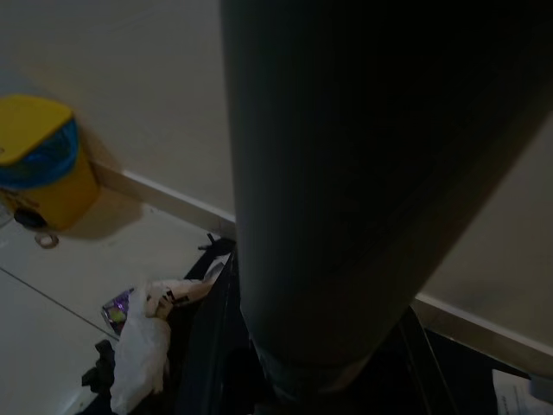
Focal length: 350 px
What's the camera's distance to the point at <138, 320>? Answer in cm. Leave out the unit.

64.2

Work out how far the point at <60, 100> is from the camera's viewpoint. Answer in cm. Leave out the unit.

83.8

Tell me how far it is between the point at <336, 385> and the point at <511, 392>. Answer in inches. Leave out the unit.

32.7

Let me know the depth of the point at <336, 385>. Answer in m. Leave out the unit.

0.065

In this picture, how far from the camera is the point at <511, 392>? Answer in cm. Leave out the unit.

67.4

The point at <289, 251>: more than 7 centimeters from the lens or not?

Nope

